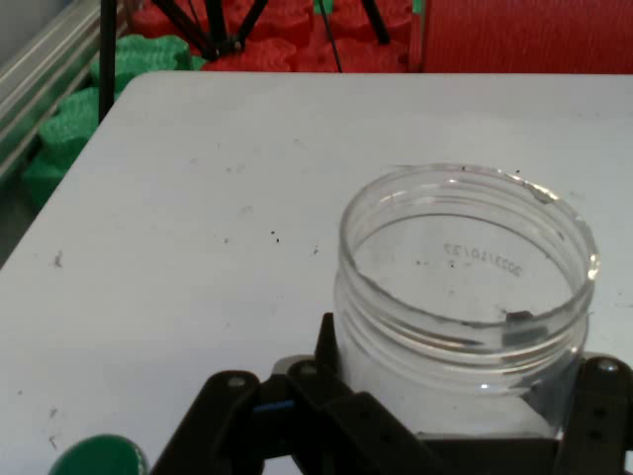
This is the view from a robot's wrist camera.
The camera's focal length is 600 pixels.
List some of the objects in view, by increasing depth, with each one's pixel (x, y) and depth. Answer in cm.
- red foam block: [463, 36]; 66.6 cm
- green foam block: [63, 136]; 69.4 cm
- green foam block: [41, 179]; 70.9 cm
- black tripod: [219, 43]; 80.2 cm
- red foam block: [356, 56]; 80.4 cm
- red foam block: [272, 54]; 81.3 cm
- green foam block: [135, 54]; 83.1 cm
- red foam block: [415, 51]; 83.4 cm
- green foam block: [198, 62]; 85.5 cm
- red foam block: [348, 18]; 89.5 cm
- red foam block: [290, 21]; 89.8 cm
- red foam block: [149, 21]; 91.6 cm

